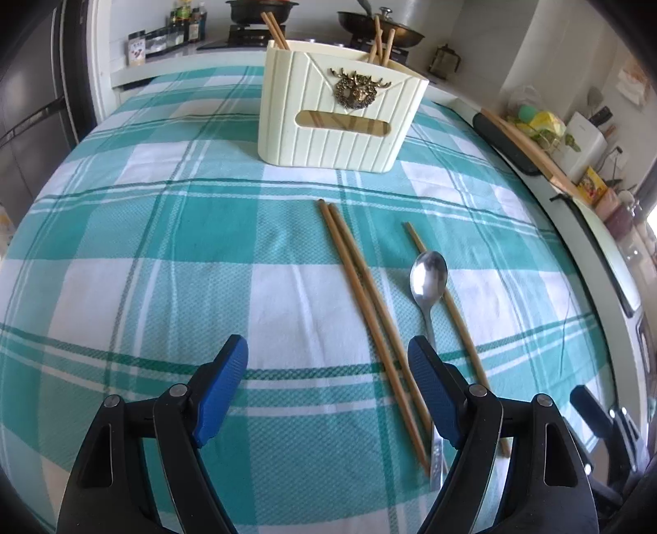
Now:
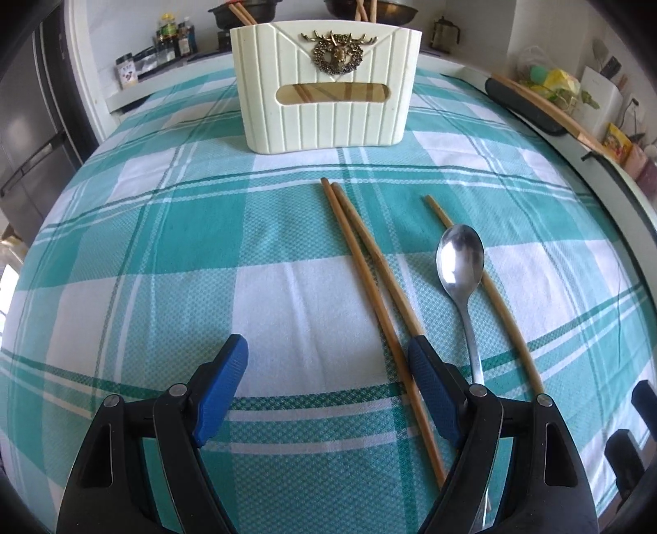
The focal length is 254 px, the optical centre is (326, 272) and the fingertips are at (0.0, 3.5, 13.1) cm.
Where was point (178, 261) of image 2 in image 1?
[197, 252]
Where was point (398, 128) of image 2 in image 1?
[390, 160]
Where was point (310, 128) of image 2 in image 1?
[317, 150]
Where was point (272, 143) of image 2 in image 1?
[282, 157]
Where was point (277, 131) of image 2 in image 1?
[289, 147]
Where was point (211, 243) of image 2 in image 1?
[228, 240]
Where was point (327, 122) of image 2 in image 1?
[333, 146]
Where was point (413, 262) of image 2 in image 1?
[392, 275]
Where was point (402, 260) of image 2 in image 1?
[383, 273]
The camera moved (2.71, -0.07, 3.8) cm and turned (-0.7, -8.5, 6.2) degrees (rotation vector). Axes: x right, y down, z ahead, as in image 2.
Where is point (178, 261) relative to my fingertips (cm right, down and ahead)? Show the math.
Same point in image 1: (197, 252)
Lens distortion: too large to triangulate
Depth by eye ≈ 14.7 cm
Right of the camera ≈ -9.8 cm
Down from the camera ≈ -0.7 cm
From the fingertips = (right, down, depth) − fingertips = (-9.8, -0.7, 14.7) − (0.0, 3.5, 13.1) = (-9.8, -4.2, 1.6) cm
Would the fingertips close on that exact spot? no
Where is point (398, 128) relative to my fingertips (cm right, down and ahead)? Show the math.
Same point in image 1: (390, 160)
Lens distortion: too large to triangulate
Depth by eye ≈ 21.2 cm
Right of the camera ≈ 7.0 cm
Down from the camera ≈ -13.9 cm
From the fingertips = (right, down, depth) − fingertips = (7.0, -13.9, 21.2) − (0.0, 3.5, 13.1) = (7.0, -17.4, 8.1) cm
Would the fingertips close on that exact spot? no
